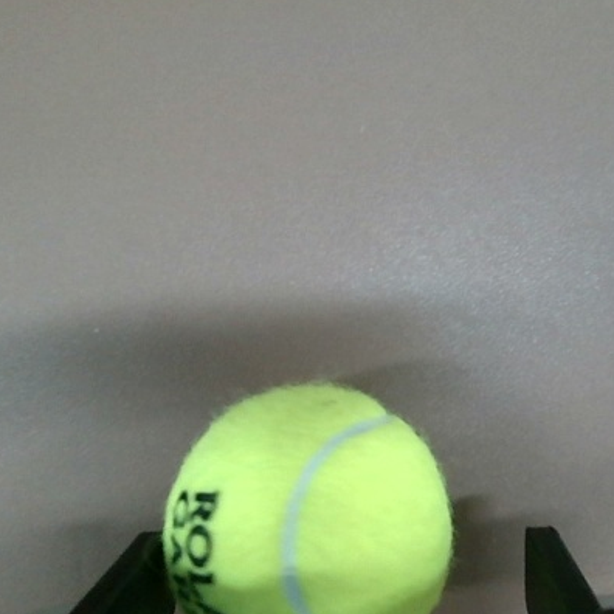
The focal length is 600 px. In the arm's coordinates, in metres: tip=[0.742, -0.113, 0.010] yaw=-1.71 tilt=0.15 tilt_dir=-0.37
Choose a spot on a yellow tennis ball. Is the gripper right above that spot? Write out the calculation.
Yellow tennis ball: at (309, 537)
Going straight down, the gripper lands at: (350, 546)
Error right in the image: about -0.007 m
Error up in the image: about 0.018 m
Image right, in the arm's axes = (cos(yaw), sin(yaw)) = (cos(-1.71), sin(-1.71)) = (-0.139, -0.990)
Image up, in the arm's axes = (-sin(yaw), cos(yaw)) = (0.990, -0.139)
Move = error right * image right + error up * image up = -0.007 * (-0.139, -0.990) + 0.018 * (0.990, -0.139) = (0.019, 0.004) m
Target = tip + move = (0.742, -0.113) + (0.019, 0.004) = (0.761, -0.109) m
Distance to move = sqrt(0.019^2 + 0.004^2) = 0.019 m
Lined up (within 0.02 m)? 0.019 < 0.02, so yes
